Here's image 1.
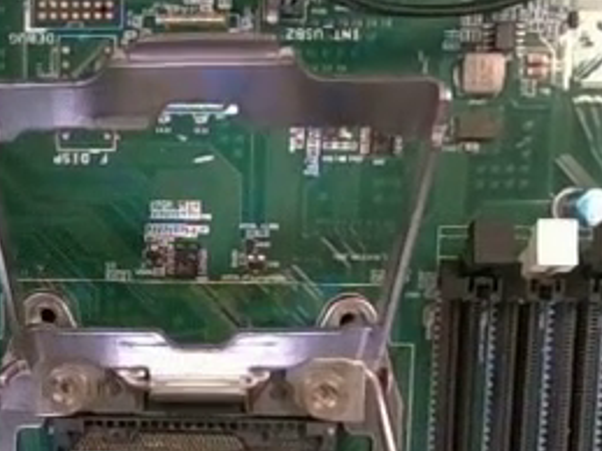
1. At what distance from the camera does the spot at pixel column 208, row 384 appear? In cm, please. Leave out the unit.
16.3
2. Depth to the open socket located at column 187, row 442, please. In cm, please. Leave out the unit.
15.9
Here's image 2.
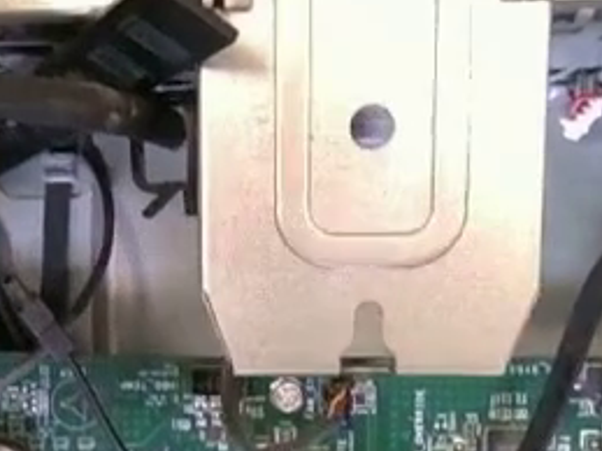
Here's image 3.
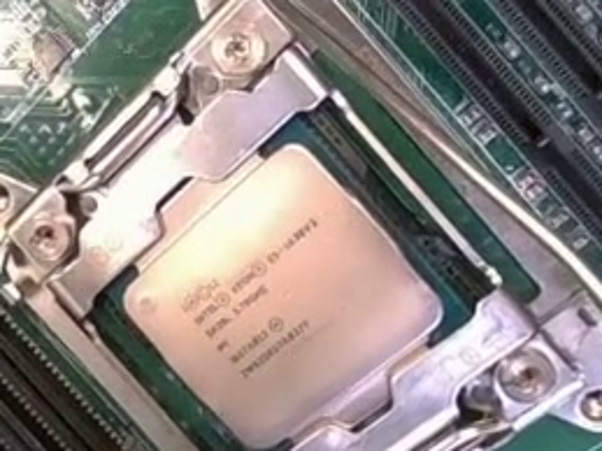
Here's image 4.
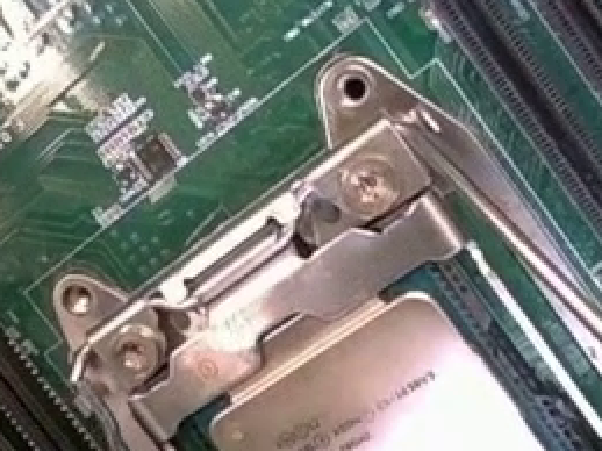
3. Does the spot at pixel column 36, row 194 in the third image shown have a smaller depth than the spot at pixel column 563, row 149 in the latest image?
no
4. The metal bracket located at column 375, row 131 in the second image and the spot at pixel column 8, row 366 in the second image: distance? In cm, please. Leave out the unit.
12.1
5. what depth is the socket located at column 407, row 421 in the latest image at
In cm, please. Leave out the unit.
14.4
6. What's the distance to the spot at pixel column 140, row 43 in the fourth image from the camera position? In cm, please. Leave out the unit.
14.6
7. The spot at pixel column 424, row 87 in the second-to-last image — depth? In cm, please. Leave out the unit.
15.2
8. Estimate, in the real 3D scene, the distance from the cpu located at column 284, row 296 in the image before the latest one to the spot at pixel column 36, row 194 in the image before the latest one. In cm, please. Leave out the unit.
4.8
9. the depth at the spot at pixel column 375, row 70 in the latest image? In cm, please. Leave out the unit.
14.2
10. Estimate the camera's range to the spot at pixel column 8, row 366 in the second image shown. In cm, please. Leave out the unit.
21.5
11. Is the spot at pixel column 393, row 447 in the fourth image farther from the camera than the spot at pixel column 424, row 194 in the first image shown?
no
